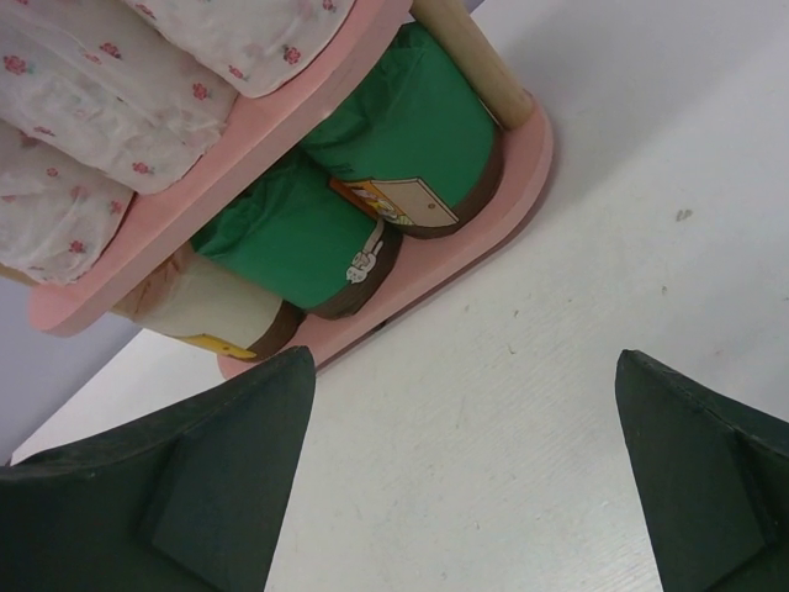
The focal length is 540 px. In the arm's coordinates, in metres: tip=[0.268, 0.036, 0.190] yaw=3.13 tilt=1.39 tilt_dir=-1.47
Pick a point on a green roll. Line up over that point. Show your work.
Green roll: pixel (407, 141)
Going straight down, the gripper lands at: (659, 465)
Gap right in the picture ≈ -0.097 m
Gap up in the picture ≈ 0.196 m
Picture right, in the arm's axes = (cos(yaw), sin(yaw)) = (cos(3.13), sin(3.13)) = (-1.000, 0.012)
Picture up, in the arm's axes = (-sin(yaw), cos(yaw)) = (-0.012, -1.000)
Move = gap right · picture right + gap up · picture up = -0.097 · (-1.000, 0.012) + 0.196 · (-0.012, -1.000) = (0.095, -0.197) m
New position = tip + move = (0.268, 0.036) + (0.095, -0.197) = (0.363, -0.161) m
Distance to move = √(0.095² + (-0.197)²) = 0.219 m
Lined up to begin with (within 0.02 m)? 0.219 ≥ 0.02, so no
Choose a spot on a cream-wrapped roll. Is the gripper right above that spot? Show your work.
Cream-wrapped roll: pixel (254, 40)
Going straight down, the gripper lands at: (659, 465)
Gap right in the picture ≈ -0.117 m
Gap up in the picture ≈ 0.195 m
Picture right, in the arm's axes = (cos(yaw), sin(yaw)) = (cos(3.13), sin(3.13)) = (-1.000, 0.012)
Picture up, in the arm's axes = (-sin(yaw), cos(yaw)) = (-0.012, -1.000)
Move = gap right · picture right + gap up · picture up = -0.117 · (-1.000, 0.012) + 0.195 · (-0.012, -1.000) = (0.115, -0.196) m
New position = tip + move = (0.268, 0.036) + (0.115, -0.196) = (0.383, -0.160) m
Distance to move = √(0.115² + (-0.196)²) = 0.227 m
Lined up (within 0.02 m)? 0.227 ≥ 0.02, so no
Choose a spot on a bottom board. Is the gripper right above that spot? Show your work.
Bottom board: pixel (433, 259)
Going straight down, the gripper lands at: (659, 465)
Gap right in the picture ≈ -0.141 m
Gap up in the picture ≈ 0.166 m
Picture right, in the arm's axes = (cos(yaw), sin(yaw)) = (cos(3.13), sin(3.13)) = (-1.000, 0.012)
Picture up, in the arm's axes = (-sin(yaw), cos(yaw)) = (-0.012, -1.000)
Move = gap right · picture right + gap up · picture up = -0.141 · (-1.000, 0.012) + 0.166 · (-0.012, -1.000) = (0.139, -0.168) m
New position = tip + move = (0.268, 0.036) + (0.139, -0.168) = (0.407, -0.132) m
Distance to move = √(0.139² + (-0.168)²) = 0.218 m
Lined up (within 0.02 m)? 0.218 ≥ 0.02, so no
